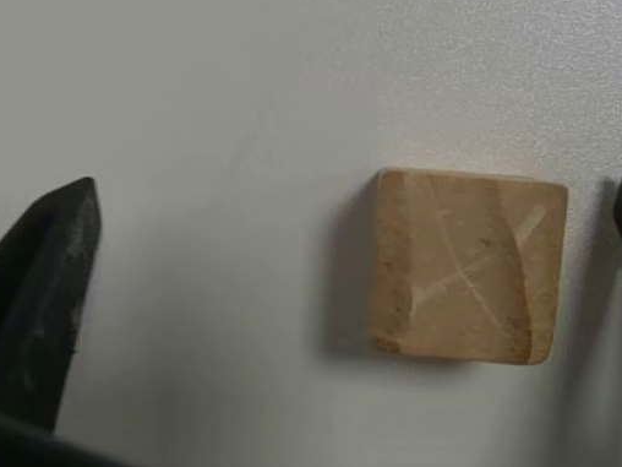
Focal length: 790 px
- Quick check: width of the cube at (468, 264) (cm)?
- 2.6 centimetres
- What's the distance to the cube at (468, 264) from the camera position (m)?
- 0.109 metres
